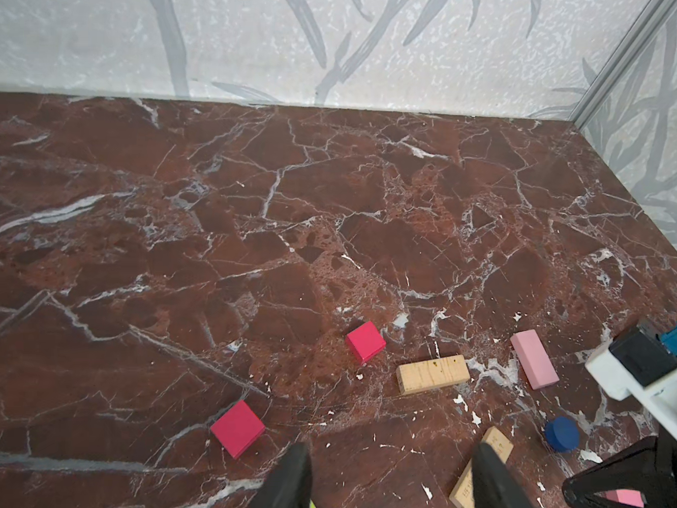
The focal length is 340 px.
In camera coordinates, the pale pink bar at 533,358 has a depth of 356 mm.
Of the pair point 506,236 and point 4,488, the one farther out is point 506,236.
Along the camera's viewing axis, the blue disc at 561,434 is 312 mm out.
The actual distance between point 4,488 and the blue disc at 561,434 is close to 459 mm.
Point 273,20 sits 516 mm from the camera.
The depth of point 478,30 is 570 mm.
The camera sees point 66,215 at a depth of 405 mm.
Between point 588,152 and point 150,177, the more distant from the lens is point 588,152.
